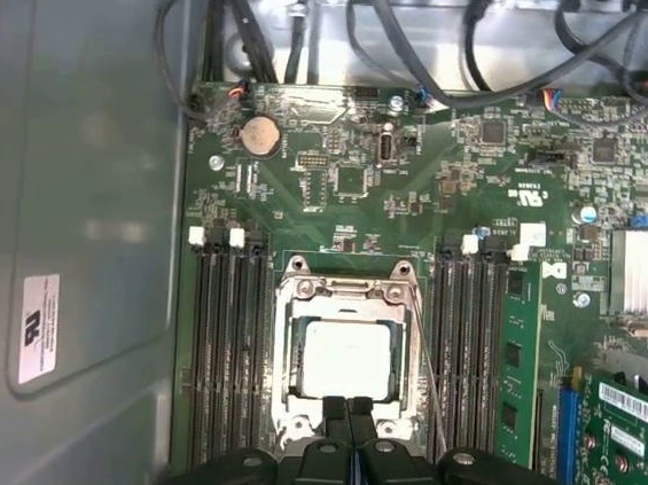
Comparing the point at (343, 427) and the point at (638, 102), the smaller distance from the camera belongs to the point at (343, 427).
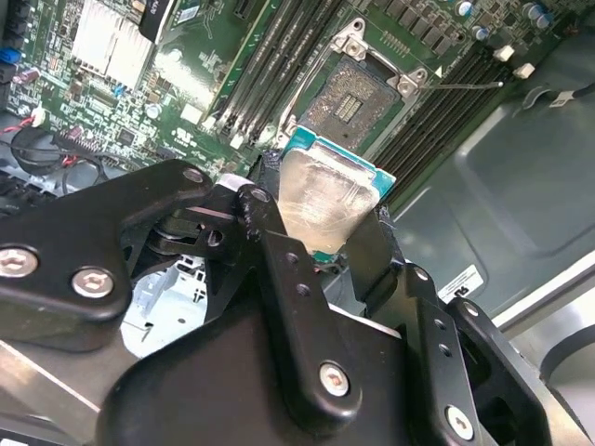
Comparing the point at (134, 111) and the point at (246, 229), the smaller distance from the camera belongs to the point at (246, 229).
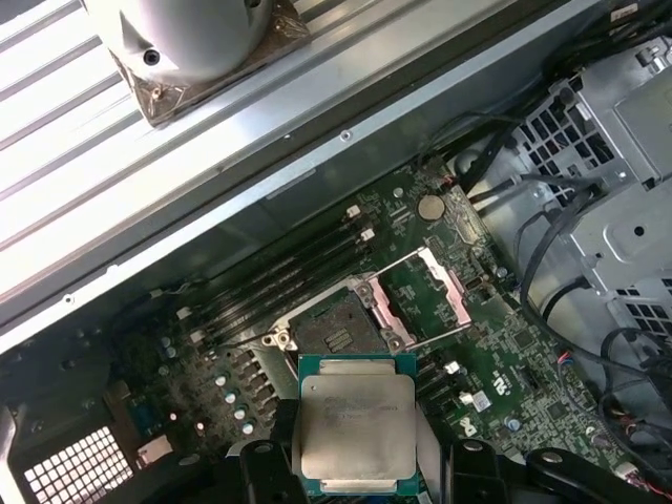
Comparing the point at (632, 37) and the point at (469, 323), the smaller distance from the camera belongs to the point at (632, 37).
